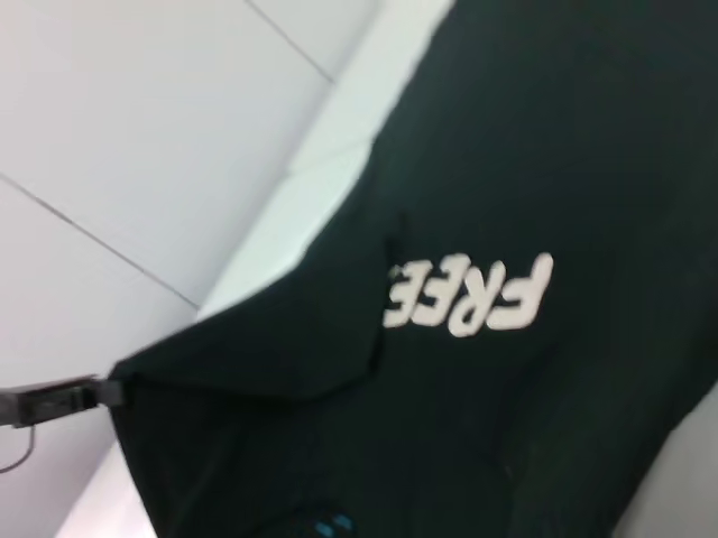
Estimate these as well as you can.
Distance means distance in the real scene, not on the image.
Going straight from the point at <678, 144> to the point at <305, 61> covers 75 cm.
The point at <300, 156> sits 94 cm from the camera.
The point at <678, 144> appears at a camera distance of 37 cm.
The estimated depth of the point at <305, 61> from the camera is 102 cm.
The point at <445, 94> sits 66 cm from the camera.
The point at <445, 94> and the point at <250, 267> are 31 cm apart.
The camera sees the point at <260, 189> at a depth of 99 cm.
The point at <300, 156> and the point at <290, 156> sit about 7 cm from each other.
